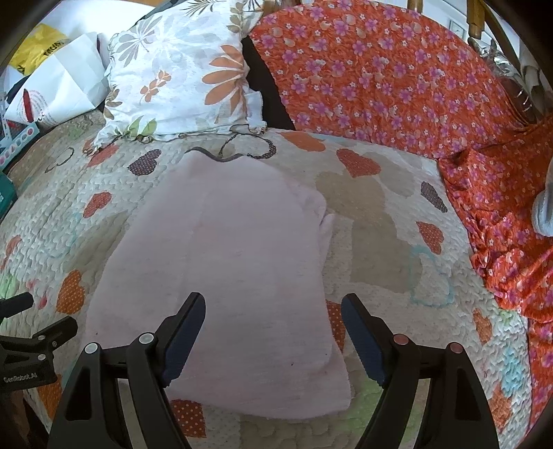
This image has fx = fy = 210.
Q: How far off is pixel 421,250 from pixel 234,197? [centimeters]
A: 26.0 centimeters
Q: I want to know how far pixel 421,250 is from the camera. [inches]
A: 9.8 inches
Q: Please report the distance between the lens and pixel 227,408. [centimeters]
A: 10.3 centimeters
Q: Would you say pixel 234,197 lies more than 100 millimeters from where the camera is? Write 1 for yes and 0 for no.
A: 1
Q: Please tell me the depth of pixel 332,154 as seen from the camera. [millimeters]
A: 361 millimeters
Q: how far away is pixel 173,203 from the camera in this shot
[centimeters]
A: 19.7 centimeters
